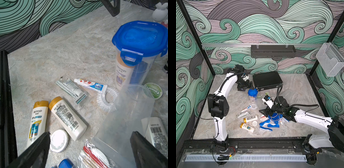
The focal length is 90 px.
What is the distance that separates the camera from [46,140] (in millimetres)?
96

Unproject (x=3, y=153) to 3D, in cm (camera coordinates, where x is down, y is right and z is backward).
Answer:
(16.5, -20.3, -25.2)

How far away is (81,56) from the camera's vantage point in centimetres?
38.1

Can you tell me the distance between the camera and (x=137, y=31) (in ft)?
0.549

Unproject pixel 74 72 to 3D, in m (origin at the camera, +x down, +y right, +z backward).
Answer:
(-0.039, -0.034, -0.345)

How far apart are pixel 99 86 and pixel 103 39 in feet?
0.779

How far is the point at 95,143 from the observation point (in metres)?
0.217

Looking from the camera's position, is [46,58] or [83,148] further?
[46,58]

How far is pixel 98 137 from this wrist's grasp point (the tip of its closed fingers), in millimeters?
146

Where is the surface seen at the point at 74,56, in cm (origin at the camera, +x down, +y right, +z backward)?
(-10.5, -3.6, -38.9)

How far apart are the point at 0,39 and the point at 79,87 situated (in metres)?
0.495

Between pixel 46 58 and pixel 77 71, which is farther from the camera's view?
pixel 46 58

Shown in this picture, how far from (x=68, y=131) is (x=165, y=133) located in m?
0.208

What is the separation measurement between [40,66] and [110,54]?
11.40 inches

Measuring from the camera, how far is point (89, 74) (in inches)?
12.78

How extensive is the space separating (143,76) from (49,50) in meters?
0.401

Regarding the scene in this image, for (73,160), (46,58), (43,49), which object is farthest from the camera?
(43,49)

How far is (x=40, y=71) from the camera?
1.269 ft

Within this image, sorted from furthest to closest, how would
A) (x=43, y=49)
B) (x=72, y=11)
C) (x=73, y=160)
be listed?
1. (x=72, y=11)
2. (x=43, y=49)
3. (x=73, y=160)

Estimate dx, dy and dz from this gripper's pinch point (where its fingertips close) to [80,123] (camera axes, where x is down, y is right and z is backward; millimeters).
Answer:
(39, -14, -136)

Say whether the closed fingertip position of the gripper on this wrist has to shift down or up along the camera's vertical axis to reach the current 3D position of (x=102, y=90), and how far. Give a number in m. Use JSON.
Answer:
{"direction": "up", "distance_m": 0.032}

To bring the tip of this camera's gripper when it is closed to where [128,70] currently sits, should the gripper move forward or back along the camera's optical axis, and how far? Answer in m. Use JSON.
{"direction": "forward", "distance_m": 0.090}

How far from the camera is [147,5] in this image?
1.531 ft

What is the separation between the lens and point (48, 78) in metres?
0.356

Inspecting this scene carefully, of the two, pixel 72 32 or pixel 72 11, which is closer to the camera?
pixel 72 32

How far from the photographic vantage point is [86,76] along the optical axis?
323mm

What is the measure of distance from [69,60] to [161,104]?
32.5cm
